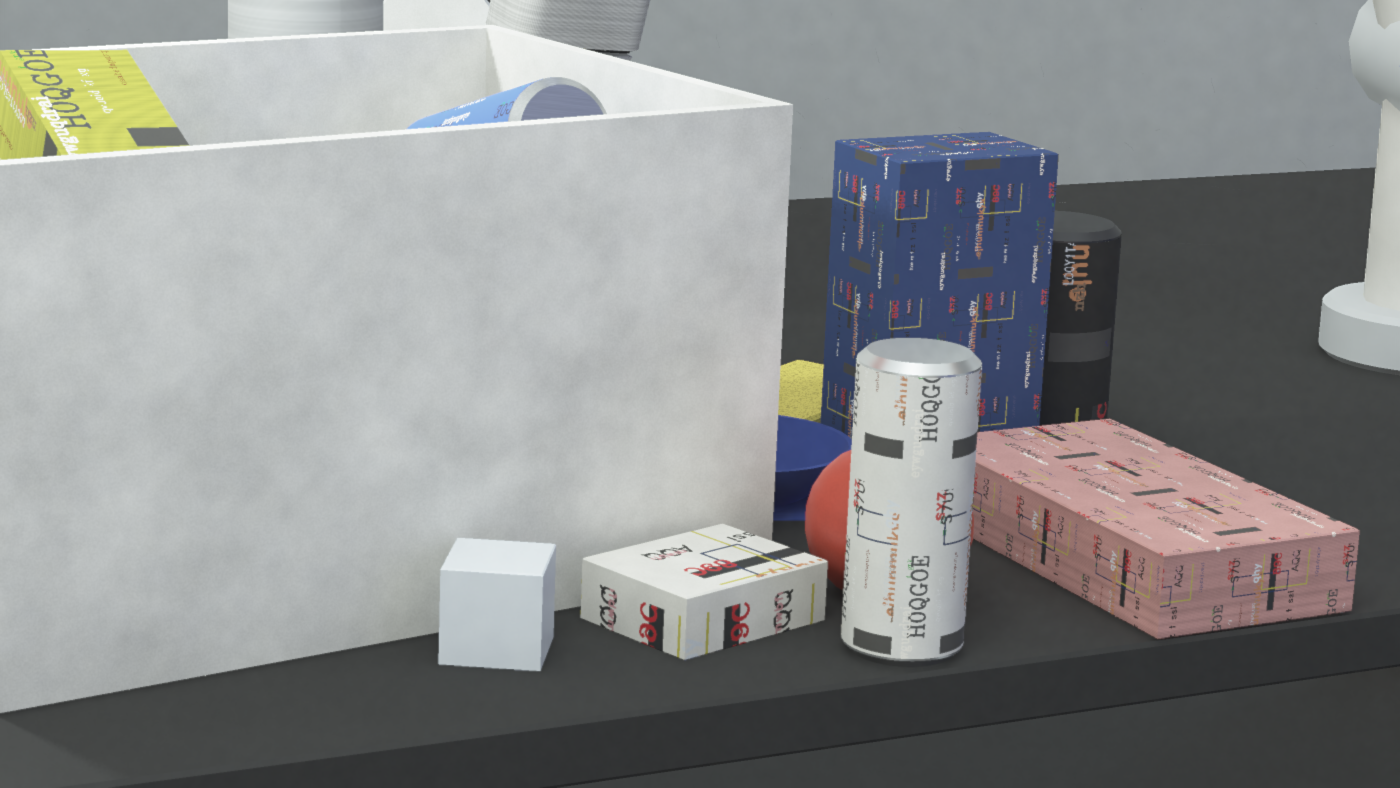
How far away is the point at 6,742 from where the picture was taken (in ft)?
3.82

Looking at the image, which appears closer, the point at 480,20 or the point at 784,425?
the point at 784,425

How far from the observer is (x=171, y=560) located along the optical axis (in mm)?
1219

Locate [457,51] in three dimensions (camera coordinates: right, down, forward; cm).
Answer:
(-12.4, -17.5, 153.3)

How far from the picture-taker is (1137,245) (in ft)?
7.09

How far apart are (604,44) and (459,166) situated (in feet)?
1.67

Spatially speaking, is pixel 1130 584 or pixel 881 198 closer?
pixel 1130 584

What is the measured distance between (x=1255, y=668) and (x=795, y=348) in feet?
1.72

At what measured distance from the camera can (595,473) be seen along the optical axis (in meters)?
1.33

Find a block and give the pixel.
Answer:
(497, 604)

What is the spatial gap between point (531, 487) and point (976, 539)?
0.840ft

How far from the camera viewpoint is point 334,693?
4.034 feet

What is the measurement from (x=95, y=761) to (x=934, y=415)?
37.0 centimetres

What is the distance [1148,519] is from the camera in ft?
4.50

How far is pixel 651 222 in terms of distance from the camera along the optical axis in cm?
131.8

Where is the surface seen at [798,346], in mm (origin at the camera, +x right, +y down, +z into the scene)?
(60, -29, 1830)

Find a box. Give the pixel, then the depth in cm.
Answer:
(703, 590), 128.5 cm

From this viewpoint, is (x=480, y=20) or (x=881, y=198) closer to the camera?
(x=881, y=198)

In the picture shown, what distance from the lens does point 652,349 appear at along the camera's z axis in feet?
4.38
